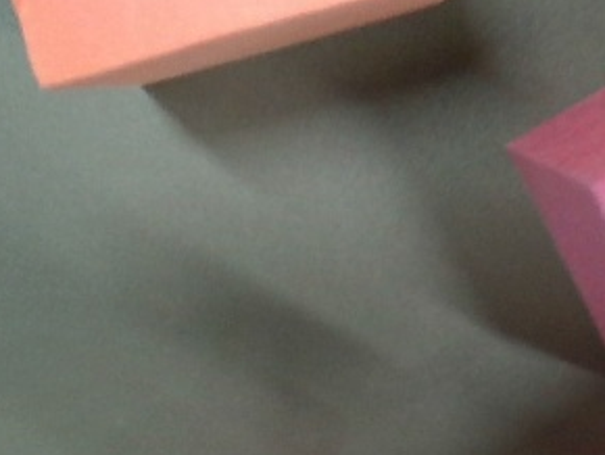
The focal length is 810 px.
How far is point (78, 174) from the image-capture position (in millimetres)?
174

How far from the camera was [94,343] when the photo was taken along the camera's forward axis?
180mm

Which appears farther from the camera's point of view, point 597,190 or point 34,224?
point 34,224

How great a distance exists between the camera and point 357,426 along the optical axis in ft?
0.59

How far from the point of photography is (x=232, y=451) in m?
0.18

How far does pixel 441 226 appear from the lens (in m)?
0.17

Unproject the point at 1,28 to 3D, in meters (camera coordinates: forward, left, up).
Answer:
(0.170, 0.063, 0.041)

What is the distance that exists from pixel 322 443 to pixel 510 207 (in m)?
0.07

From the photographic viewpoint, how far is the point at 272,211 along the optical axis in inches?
6.82

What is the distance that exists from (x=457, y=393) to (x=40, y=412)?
96 mm

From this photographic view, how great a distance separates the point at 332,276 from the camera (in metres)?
0.17

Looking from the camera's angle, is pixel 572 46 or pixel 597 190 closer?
pixel 597 190

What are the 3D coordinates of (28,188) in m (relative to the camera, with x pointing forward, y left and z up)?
(0.175, 0.060, 0.008)

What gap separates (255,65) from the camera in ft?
0.55

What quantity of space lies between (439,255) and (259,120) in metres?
0.05

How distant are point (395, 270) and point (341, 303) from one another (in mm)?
14

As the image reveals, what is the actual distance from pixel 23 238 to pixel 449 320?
0.10 m

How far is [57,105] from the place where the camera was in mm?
172

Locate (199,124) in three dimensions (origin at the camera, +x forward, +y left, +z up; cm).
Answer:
(17.1, 2.2, 2.1)

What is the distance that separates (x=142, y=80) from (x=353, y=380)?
7.8 centimetres

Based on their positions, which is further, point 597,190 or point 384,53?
point 384,53
